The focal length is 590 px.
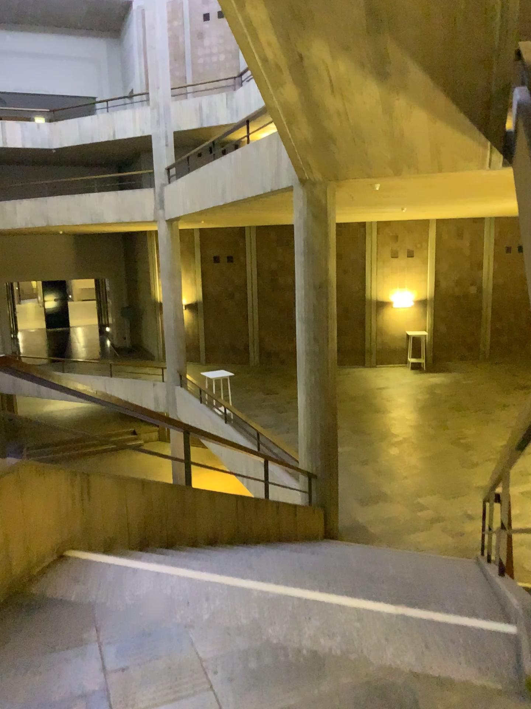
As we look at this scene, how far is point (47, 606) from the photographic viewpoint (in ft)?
7.50

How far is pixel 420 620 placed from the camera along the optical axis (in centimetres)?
214

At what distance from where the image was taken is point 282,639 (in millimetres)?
2049

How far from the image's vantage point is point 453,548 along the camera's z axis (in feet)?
14.8

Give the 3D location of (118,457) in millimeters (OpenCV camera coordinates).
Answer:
(-818, 619, 3309)

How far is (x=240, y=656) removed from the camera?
6.46ft

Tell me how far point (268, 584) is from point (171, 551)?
0.98 meters

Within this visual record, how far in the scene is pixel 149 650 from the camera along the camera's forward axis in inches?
79.0

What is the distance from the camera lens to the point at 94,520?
2.96m

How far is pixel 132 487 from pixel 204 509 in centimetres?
104

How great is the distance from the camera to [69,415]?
2910 millimetres

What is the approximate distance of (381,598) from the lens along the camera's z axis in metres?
2.30

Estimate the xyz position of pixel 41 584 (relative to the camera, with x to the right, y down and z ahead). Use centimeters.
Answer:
(-92, 98, 244)

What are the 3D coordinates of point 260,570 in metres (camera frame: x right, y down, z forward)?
(-0.02, 1.06, 2.79)
